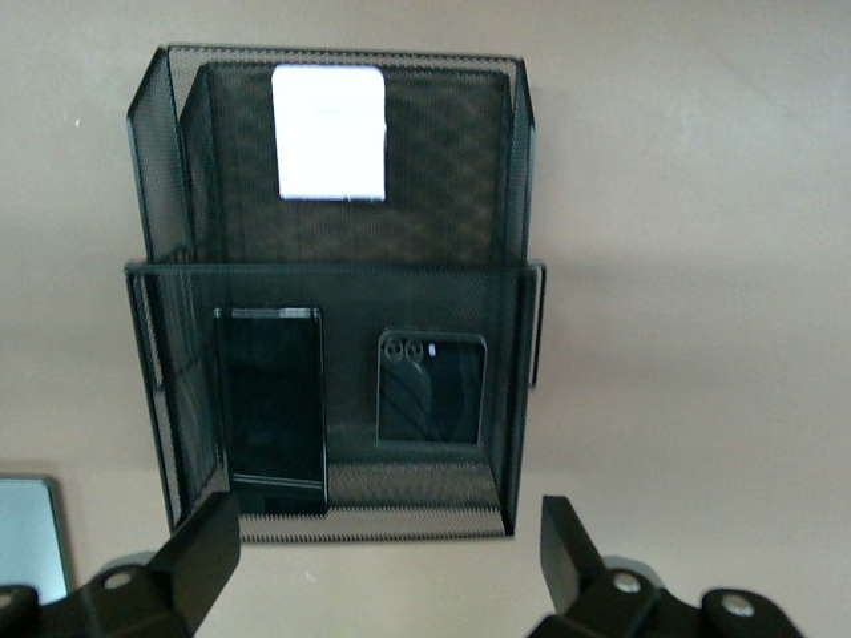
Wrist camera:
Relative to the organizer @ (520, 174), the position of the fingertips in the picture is lower.
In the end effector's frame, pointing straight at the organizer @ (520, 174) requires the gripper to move up.
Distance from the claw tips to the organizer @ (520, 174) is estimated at 256 mm.
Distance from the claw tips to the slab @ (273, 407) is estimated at 228 mm.
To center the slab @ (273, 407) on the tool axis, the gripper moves 99 mm to the left and 26 mm down.
